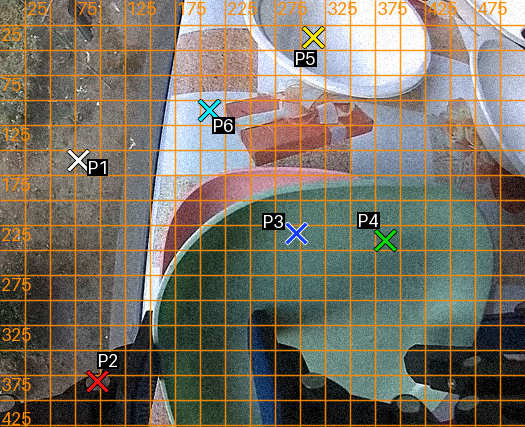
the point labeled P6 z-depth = 0.24 m
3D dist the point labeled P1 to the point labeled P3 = 0.79 m
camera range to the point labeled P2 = 0.06 m
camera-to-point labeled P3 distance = 0.11 m
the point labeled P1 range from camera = 0.72 m
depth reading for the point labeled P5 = 0.25 m
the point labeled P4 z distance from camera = 0.12 m
